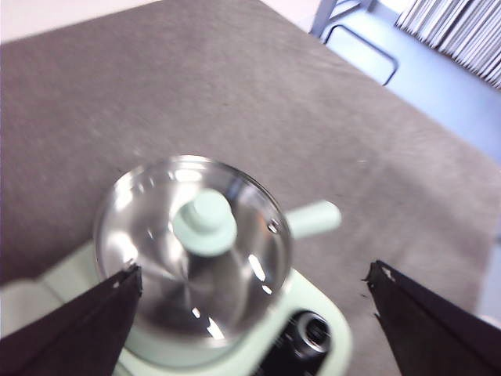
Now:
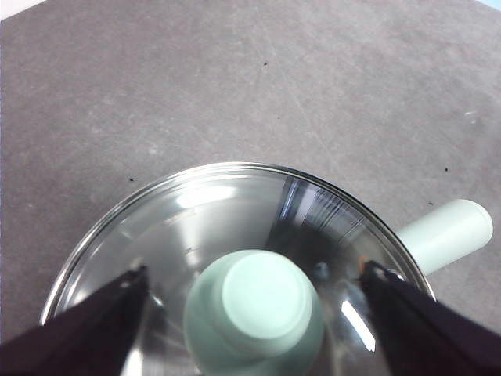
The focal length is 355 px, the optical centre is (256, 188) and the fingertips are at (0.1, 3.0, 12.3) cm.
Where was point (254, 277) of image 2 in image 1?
[208, 200]
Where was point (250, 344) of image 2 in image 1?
[202, 222]
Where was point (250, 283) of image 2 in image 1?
[206, 201]
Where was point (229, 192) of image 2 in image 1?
[198, 177]
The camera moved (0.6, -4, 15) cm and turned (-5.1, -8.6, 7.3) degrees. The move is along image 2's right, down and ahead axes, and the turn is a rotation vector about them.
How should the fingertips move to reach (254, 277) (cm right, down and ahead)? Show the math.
In image 1: (208, 200)
Lens distortion: small
Without the rotation = (208, 200) rotated by (5.1, 8.6, -7.3) degrees = (261, 171)
Disparity in y = 171 − 277 = -106 px
Pixels from centre = 171 − 188 = -17 px
Depth = (focal length × move down − pixels from centre × move ahead) ÷ disparity = (355 × (-4) − (-17) × 15) ÷ (-106) = (-1420 − (-255)) ÷ (-106) = -1165 ÷ (-106) = 11.0 cm
Right of the camera = (x − centre x) × depth ÷ focal length = (254 − 256) × 11.0 ÷ 355 = -0.1 cm
Down from the camera = (y − centre y) × depth ÷ focal length = (277 − 188) × 11.0 ÷ 355 = 2.8 cm
From the fingertips = (right, down, depth) − fingertips = (-0.1, 2.8, 11.0) − (0.1, 3.0, 12.3) = (-0.2, -0.2, -1.3) cm
Is that point where the fingertips would close? yes
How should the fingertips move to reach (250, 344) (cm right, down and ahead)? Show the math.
In image 1: (202, 222)
Lens distortion: small
Without the rotation = (202, 222) rotated by (5.1, 8.6, -7.3) degrees = (258, 193)
Disparity in y = 193 − 344 = -151 px
Pixels from centre = 193 − 188 = 5 px
Depth = (focal length × move down − pixels from centre × move ahead) ÷ disparity = (355 × (-4) − 5 × 15) ÷ (-151) = (-1420 − 75) ÷ (-151) = -1495 ÷ (-151) = 9.9 cm
Right of the camera = (x − centre x) × depth ÷ focal length = (250 − 256) × 9.9 ÷ 355 = -0.2 cm
Down from the camera = (y − centre y) × depth ÷ focal length = (344 − 188) × 9.9 ÷ 355 = 4.4 cm
From the fingertips = (right, down, depth) − fingertips = (-0.2, 4.4, 9.9) − (0.1, 3.0, 12.3) = (-0.3, 1.4, -2.4) cm
Is that point where the fingertips would close? maybe
